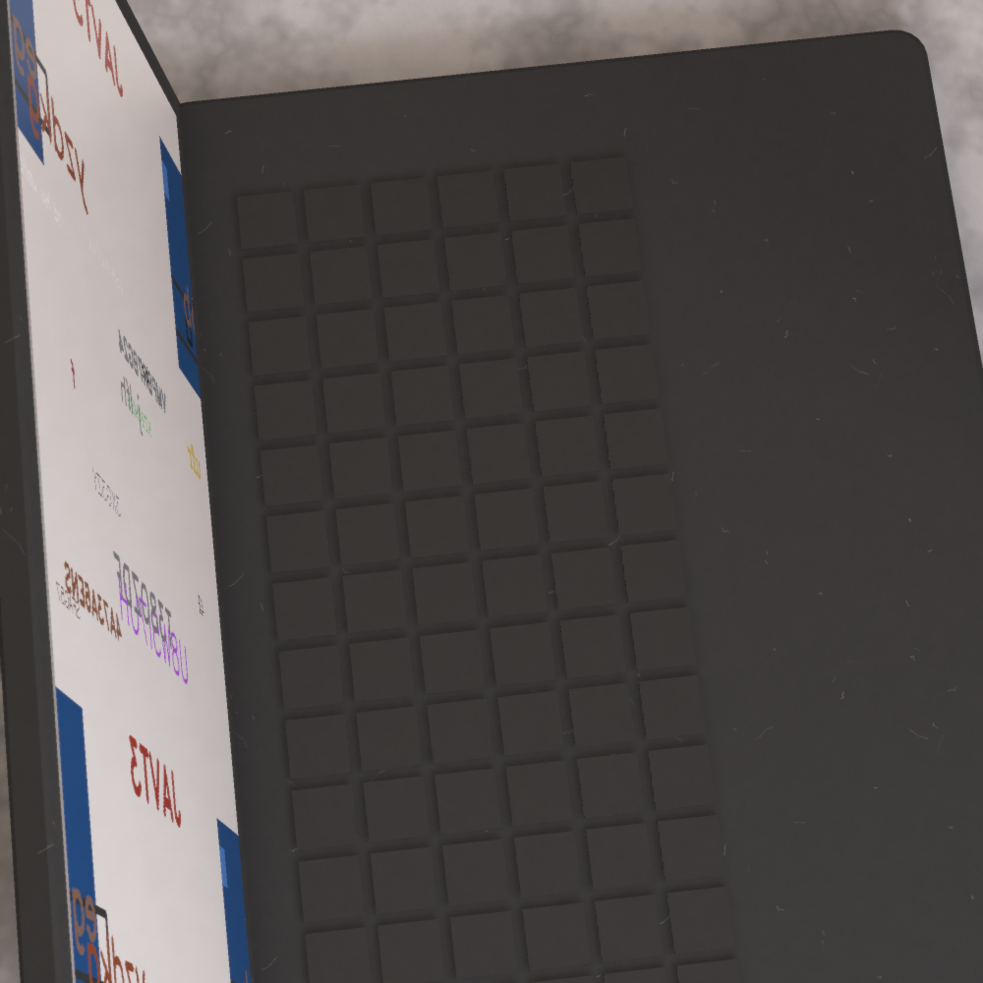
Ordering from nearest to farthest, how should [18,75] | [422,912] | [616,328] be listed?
[18,75], [422,912], [616,328]

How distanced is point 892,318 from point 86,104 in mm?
242

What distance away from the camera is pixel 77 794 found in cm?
53.8

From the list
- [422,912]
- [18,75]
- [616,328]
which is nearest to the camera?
[18,75]

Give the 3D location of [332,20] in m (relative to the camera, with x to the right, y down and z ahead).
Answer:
(-0.047, -0.139, 0.799)

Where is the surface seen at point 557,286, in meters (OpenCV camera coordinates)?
(0.019, -0.057, 0.761)

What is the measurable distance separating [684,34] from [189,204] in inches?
6.09

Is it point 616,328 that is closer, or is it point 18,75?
point 18,75

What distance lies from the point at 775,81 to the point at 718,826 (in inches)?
8.55

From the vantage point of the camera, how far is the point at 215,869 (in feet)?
2.197

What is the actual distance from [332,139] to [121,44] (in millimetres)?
92

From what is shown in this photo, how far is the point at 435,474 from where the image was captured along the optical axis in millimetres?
744

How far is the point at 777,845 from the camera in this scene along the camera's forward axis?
71.4cm

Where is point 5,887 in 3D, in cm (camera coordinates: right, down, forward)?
(-12.9, 10.5, 72.3)

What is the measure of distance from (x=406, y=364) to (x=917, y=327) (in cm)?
14.3

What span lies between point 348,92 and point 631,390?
0.396 feet

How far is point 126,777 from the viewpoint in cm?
58.4

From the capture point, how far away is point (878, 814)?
0.717 m

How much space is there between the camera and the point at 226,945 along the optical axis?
2.198 ft

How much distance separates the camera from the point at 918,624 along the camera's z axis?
732 mm

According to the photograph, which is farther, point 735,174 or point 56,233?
point 735,174

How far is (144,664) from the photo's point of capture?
2.035 feet
